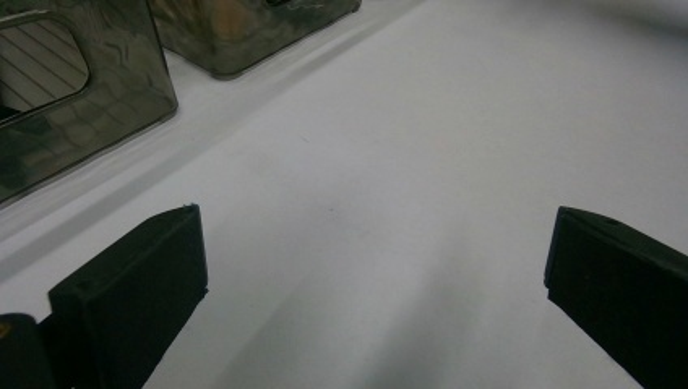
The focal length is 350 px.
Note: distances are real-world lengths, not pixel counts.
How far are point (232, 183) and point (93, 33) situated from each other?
7.6cm

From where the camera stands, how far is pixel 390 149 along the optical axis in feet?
0.60

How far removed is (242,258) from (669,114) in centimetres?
28.9

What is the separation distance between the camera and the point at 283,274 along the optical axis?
133 mm

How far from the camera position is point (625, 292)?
66 mm

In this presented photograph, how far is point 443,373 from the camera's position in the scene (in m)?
0.12

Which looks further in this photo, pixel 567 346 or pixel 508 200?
pixel 508 200

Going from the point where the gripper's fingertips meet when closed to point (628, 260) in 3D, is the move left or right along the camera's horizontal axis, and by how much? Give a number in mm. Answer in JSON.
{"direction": "right", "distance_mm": 44}

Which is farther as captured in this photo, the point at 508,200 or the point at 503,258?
the point at 508,200

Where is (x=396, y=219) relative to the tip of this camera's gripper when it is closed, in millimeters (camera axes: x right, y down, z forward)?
(14, 4, 41)

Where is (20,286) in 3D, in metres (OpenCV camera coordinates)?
(-0.110, 0.031, 0.119)

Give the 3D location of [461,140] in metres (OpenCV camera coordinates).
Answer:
(0.065, -0.030, 0.194)

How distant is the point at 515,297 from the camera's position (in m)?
0.14

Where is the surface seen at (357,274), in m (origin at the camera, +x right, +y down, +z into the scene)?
(0.005, 0.031, 0.136)

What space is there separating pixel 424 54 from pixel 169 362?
9.24 inches

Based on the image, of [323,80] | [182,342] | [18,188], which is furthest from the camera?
[323,80]

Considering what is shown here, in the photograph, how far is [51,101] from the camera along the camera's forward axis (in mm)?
133

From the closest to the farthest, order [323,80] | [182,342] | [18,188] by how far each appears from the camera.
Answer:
1. [182,342]
2. [18,188]
3. [323,80]

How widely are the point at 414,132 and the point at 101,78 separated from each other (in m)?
0.15

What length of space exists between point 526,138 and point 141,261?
0.667ft

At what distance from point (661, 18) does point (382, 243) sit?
1.327 feet

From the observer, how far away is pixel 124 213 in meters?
0.14

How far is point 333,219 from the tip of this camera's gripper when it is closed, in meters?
0.04

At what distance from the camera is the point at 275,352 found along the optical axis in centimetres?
11.5

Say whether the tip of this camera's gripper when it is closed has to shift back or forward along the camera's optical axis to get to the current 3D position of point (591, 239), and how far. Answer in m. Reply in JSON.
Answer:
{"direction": "back", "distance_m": 0.041}

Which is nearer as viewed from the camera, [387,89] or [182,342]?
[182,342]

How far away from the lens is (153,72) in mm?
160
